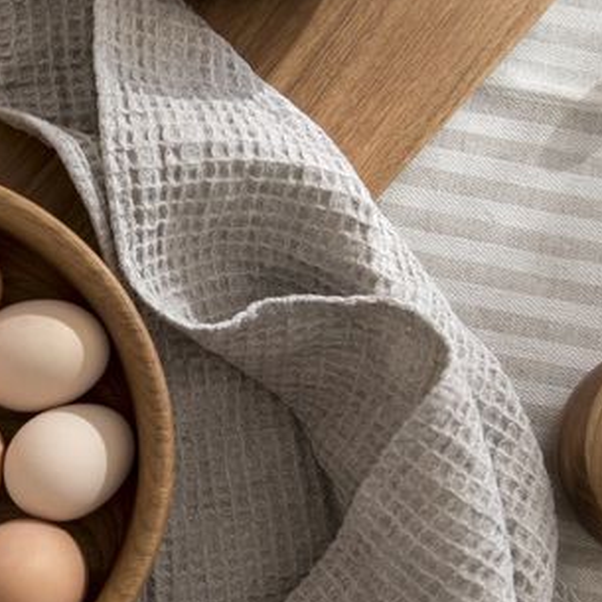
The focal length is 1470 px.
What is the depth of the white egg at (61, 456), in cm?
59.7
